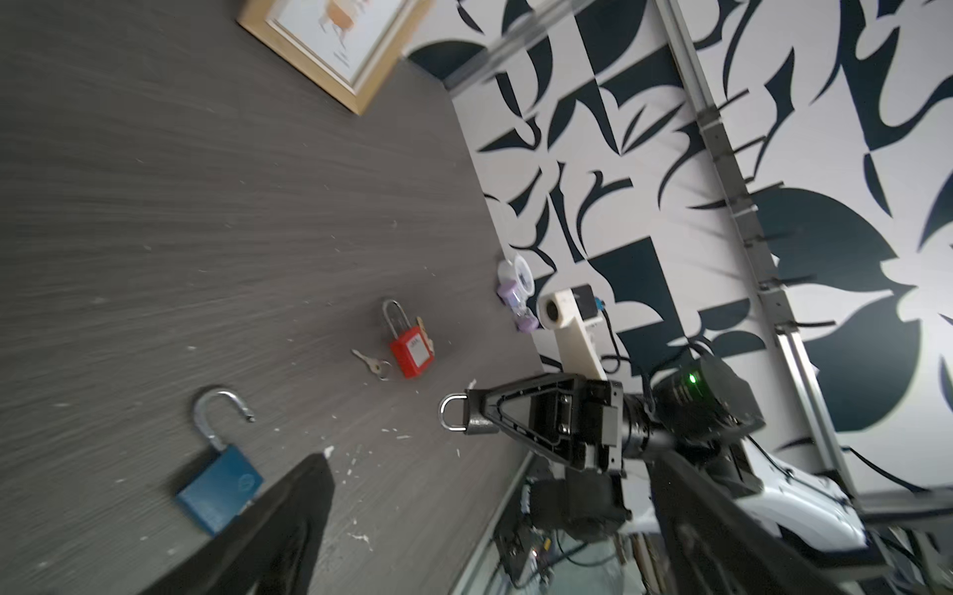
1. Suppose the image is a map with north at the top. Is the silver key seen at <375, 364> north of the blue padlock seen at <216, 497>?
Yes
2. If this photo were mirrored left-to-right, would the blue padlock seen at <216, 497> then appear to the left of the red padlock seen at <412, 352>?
No
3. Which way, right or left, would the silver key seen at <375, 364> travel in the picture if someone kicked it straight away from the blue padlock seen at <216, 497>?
Right
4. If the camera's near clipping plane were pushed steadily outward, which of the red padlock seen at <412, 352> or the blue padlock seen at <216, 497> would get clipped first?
The blue padlock
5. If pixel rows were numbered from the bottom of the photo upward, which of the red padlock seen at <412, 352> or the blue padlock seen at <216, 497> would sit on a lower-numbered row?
The blue padlock
